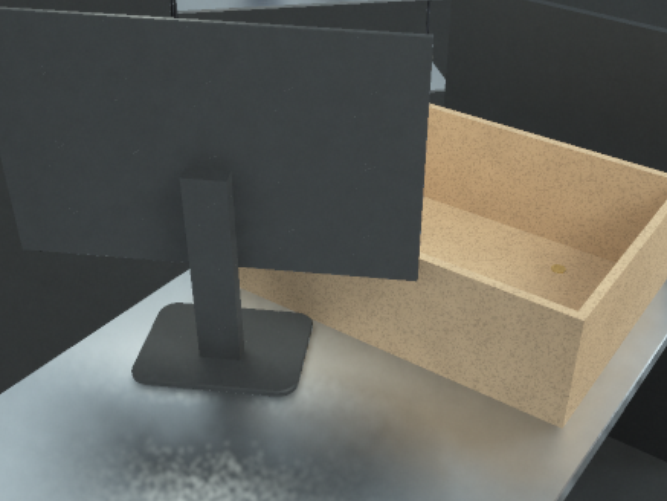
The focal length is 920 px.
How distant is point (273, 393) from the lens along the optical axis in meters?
1.176

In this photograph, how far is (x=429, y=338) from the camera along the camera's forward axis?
47.03 inches

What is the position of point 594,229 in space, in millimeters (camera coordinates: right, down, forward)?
(408, -32, 1426)

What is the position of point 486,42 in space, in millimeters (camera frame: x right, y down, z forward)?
(303, -413, 1839)

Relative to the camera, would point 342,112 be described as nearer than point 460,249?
Yes

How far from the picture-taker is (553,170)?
55.99 inches

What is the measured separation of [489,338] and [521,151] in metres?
0.418

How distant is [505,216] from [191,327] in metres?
0.558

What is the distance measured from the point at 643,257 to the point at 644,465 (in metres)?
1.004

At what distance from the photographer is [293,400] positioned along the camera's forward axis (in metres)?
1.174

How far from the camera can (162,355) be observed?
123.5cm

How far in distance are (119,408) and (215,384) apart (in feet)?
0.401

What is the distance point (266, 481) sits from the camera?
1061 millimetres

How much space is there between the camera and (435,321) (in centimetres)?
117.4

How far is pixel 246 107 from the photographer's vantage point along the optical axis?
41.36 inches

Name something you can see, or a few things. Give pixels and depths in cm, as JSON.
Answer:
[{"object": "monitor", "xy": [211, 165], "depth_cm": 109.9}]

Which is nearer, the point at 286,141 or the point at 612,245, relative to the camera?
the point at 286,141
